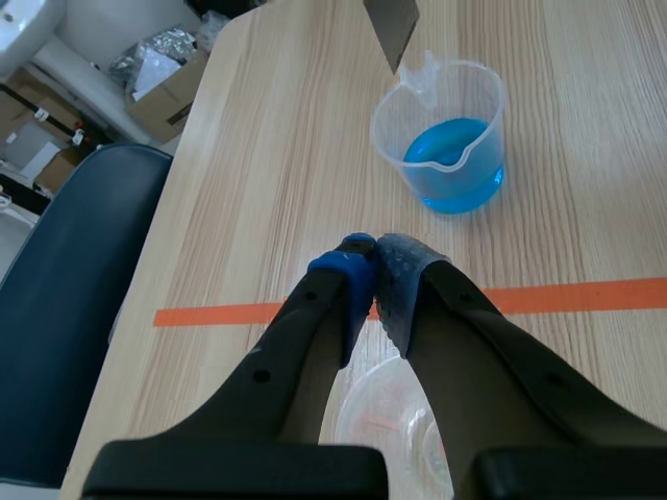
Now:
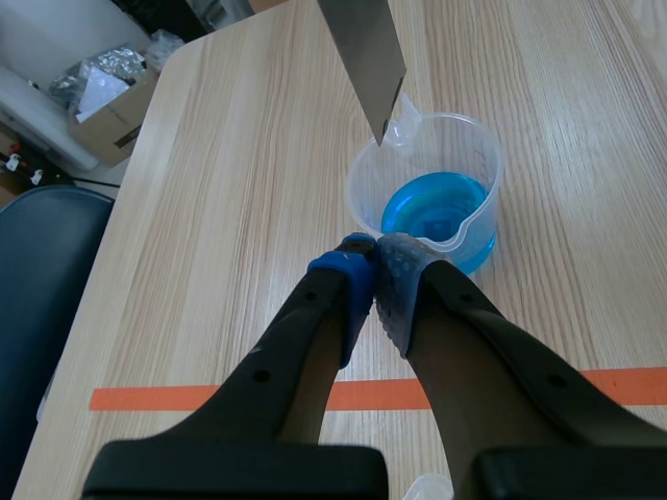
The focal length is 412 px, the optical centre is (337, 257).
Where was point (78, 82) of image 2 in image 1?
[135, 63]
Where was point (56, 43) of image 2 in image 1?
[116, 25]
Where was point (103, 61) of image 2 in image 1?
[157, 42]
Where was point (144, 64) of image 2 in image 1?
[195, 44]
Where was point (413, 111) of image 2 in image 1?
[432, 62]
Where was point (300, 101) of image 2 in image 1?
[338, 65]
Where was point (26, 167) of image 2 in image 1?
[89, 141]
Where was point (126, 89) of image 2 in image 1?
[178, 68]
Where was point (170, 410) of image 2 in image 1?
[219, 324]
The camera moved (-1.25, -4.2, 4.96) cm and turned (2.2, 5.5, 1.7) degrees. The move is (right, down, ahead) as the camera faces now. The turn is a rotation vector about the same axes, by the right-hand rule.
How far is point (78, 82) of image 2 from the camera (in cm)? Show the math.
Same point in image 1: (135, 63)
Lens distortion: small
Corrected for the turn = (135, 63) rotated by (-2.2, -5.5, -1.7) degrees = (82, 79)
Shift in x = 82 - 78 = 4 px, too small to triangulate
Estimated depth ~ 194.5 cm
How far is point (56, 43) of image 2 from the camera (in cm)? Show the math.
Same point in image 1: (116, 25)
Lens distortion: small
Corrected for the turn = (116, 25) rotated by (-2.2, -5.5, -1.7) degrees = (61, 40)
Shift in x = 61 - 56 = 5 px, too small to triangulate
Estimated depth ~ 190.9 cm
